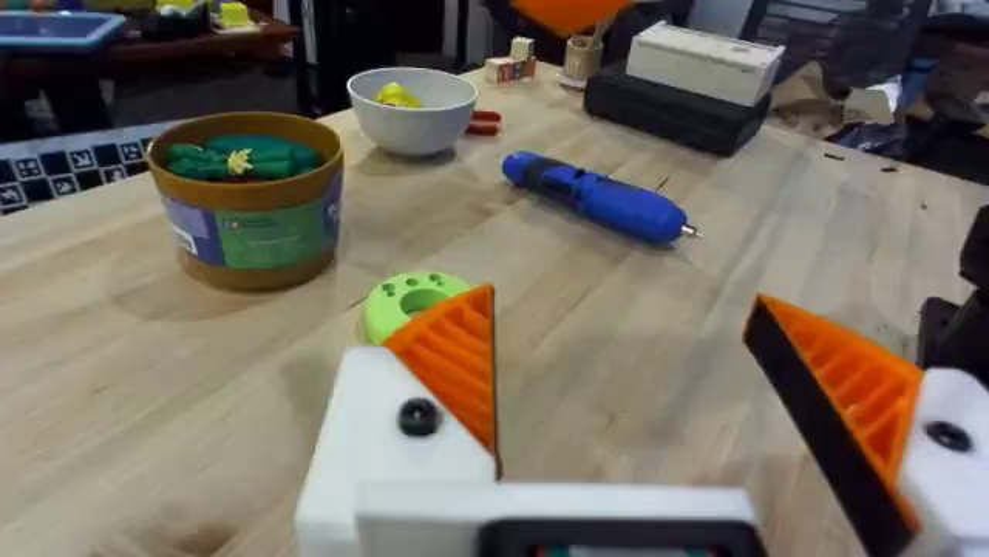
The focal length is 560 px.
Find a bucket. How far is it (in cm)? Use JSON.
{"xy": [255, 229], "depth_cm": 40.2}
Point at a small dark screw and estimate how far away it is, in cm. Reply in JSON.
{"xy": [421, 412], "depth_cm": 13.2}
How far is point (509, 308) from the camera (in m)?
0.457
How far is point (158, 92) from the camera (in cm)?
310.5
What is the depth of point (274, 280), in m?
0.438
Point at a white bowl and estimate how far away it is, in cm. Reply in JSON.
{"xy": [418, 132], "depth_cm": 61.7}
